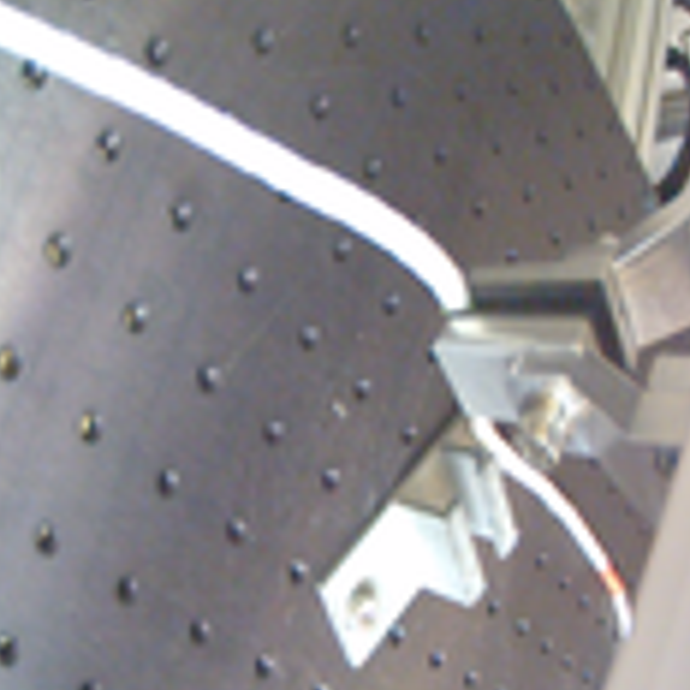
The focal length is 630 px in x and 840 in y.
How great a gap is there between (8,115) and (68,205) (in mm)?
23

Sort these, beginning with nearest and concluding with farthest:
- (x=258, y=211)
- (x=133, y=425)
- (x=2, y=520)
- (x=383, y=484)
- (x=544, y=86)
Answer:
(x=2, y=520) < (x=133, y=425) < (x=258, y=211) < (x=383, y=484) < (x=544, y=86)

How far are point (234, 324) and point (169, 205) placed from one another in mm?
31

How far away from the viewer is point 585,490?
0.29m

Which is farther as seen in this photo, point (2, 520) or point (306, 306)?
point (306, 306)

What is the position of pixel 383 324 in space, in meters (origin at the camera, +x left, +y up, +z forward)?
(-0.013, 0.005, 0.209)

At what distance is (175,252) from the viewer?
0.16 meters

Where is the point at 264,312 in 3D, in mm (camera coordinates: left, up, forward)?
(23, 7, 181)

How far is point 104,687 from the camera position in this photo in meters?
0.15

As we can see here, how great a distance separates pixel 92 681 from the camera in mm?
151

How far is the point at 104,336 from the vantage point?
0.15m

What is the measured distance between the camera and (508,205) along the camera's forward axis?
0.820 ft

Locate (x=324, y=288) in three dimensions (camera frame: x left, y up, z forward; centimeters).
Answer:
(0.6, 1.3, 19.4)

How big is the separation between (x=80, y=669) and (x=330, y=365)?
0.10 meters

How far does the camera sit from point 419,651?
8.69 inches

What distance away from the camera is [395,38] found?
212 mm

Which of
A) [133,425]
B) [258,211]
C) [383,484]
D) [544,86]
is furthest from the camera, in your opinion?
[544,86]

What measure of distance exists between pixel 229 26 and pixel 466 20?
107 mm

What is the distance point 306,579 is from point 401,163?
0.11 meters

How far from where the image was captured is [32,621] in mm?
140

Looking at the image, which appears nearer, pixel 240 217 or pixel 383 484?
pixel 240 217

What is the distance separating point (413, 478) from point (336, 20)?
118mm

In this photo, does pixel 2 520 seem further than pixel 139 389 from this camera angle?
No
